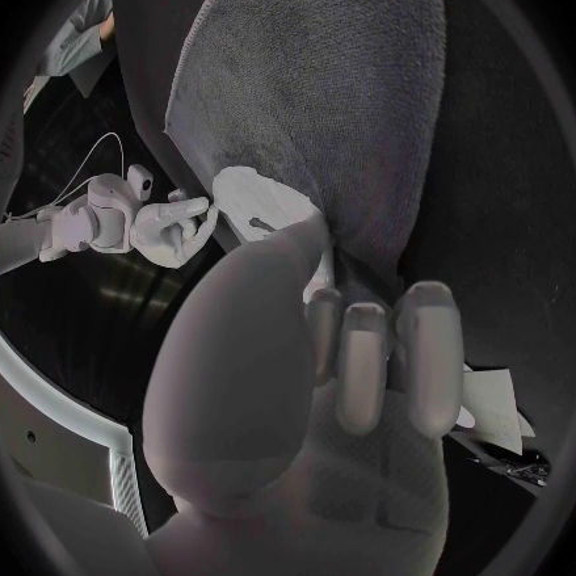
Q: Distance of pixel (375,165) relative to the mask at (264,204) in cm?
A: around 13.4 cm
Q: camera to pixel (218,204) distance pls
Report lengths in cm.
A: around 25.8 cm
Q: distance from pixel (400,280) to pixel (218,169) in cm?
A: around 20.0 cm
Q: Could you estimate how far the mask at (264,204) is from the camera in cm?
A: around 17.9 cm
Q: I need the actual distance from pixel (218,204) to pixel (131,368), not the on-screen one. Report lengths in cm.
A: around 145.0 cm
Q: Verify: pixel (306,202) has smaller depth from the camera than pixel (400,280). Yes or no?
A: no
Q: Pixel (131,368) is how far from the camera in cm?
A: around 99.4 cm
